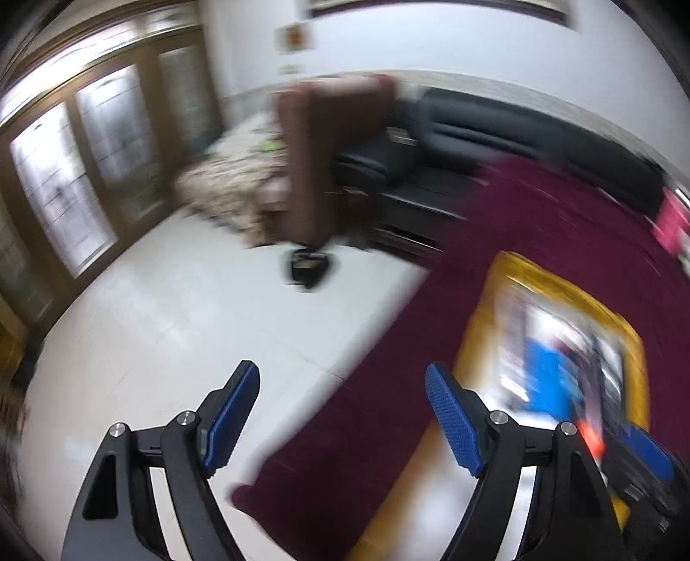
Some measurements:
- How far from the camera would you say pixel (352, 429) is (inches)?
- 5.8 in.
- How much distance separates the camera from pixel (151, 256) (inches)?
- 69.3 in.
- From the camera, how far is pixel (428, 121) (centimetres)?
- 112.7 cm.
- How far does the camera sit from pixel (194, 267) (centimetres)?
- 153.3 cm.
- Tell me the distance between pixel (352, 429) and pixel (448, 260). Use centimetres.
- 16.8 cm.
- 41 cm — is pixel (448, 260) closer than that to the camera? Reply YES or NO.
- YES.
